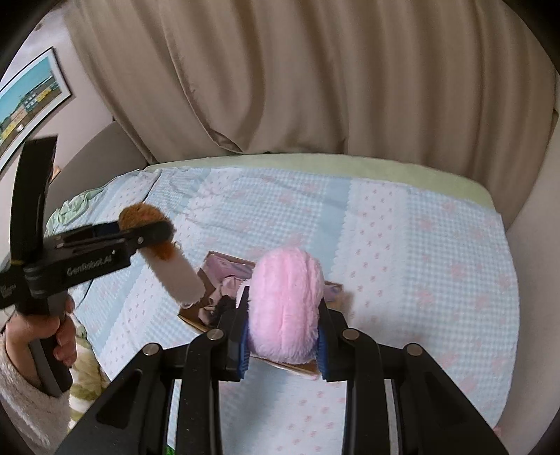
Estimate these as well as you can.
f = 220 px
Given 20 cm, is the pink plush at <285, 304> nearer the camera than that? Reply YES or NO. Answer: YES
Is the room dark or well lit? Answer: The room is well lit with soft, even light.
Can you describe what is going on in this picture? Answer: The view looks out over a bed with a pale patterned cover, with long beige curtains behind it. Black gripper jaws in the foreground have something fluffy between them, and a second black gripper, held by a person's hand, comes in from the left with a soft brown and white item. An open container with things inside sits on the bed.
how far between the surface at <274, 120> and the pink plush at <285, 304> Answer: 79.7 cm
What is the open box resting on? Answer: It is resting on the bed.
Does the gap between the lens and the cardboard box at <210, 276> exceed 100 cm? Reply YES or NO. Answer: NO
